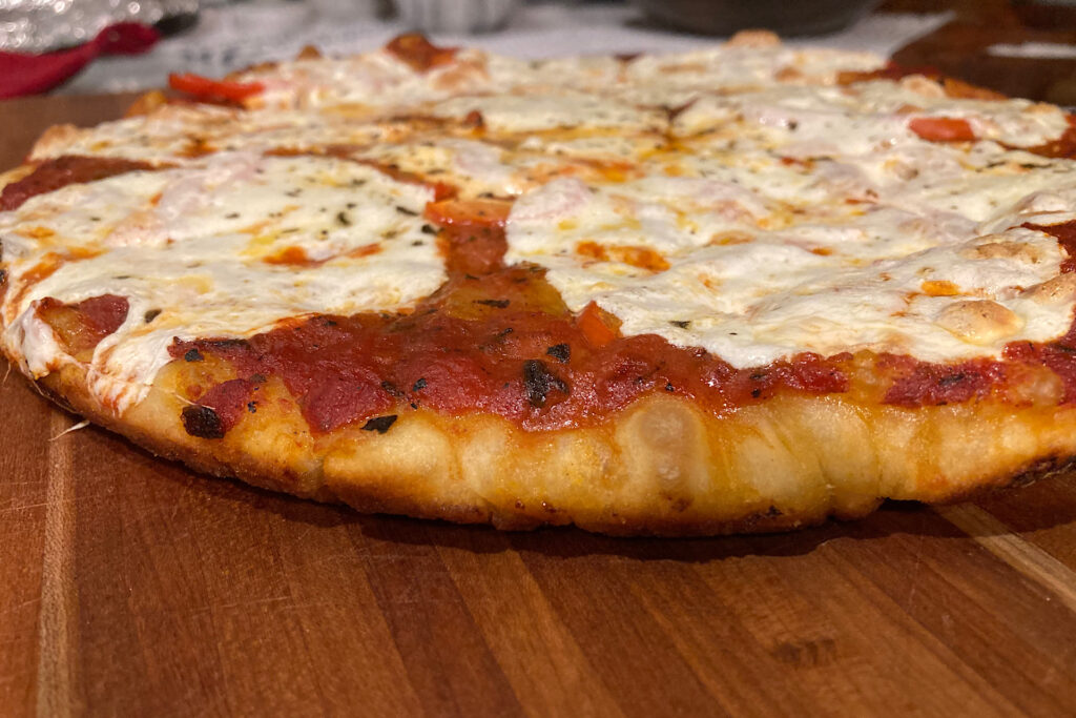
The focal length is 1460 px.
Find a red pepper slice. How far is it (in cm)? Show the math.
Position in the image: (213, 87)
Opposite edges: (168, 82), (263, 89)
Size in the image = √((263 - 168)² + (89 - 82)²) = 95 px
Actual size ≈ 3.5 cm
Distance from the camera = focal length · actual size / size in the image = 1460 · 3.5 / 95 = 53.8 cm
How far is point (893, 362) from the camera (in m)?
0.357
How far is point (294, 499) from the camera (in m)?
0.377
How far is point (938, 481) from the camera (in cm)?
35.7
